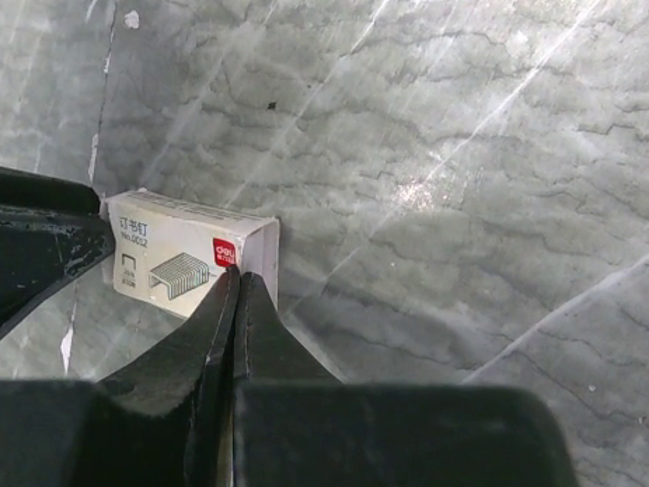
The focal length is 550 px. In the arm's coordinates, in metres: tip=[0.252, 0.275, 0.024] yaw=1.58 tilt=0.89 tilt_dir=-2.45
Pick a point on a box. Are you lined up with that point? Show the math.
Box: at (177, 246)
Spot straight below the gripper: (268, 276)
Gap right in the picture ~ -0.020 m
Gap up in the picture ~ 0.009 m
Picture right, in the arm's axes = (cos(yaw), sin(yaw)) = (cos(1.58), sin(1.58)) = (-0.009, 1.000)
Picture up, in the arm's axes = (-sin(yaw), cos(yaw)) = (-1.000, -0.009)
Move = gap right * picture right + gap up * picture up = -0.020 * (-0.009, 1.000) + 0.009 * (-1.000, -0.009) = (-0.009, -0.020) m
Target = tip + move = (0.252, 0.275) + (-0.009, -0.020) = (0.243, 0.255) m
Length of the move = sqrt((-0.009)**2 + (-0.020)**2) = 0.022 m
Lined up (within 0.02 m)? 0.022 >= 0.02, so no
